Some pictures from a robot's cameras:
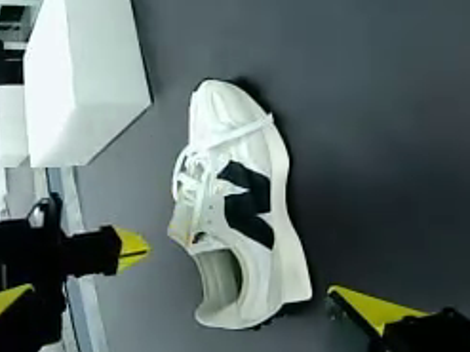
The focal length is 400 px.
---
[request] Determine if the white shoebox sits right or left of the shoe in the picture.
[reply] left
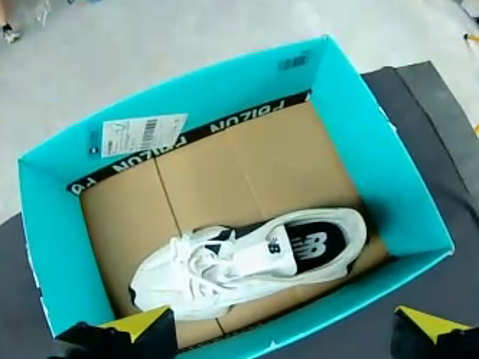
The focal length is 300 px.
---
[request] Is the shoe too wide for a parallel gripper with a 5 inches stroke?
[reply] no
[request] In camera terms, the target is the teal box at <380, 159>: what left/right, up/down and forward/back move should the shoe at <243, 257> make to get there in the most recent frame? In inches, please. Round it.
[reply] right: 6 inches / up: 4 inches / forward: 1 inch
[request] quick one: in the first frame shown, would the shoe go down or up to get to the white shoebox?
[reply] up
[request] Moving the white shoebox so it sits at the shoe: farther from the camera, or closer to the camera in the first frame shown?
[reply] closer
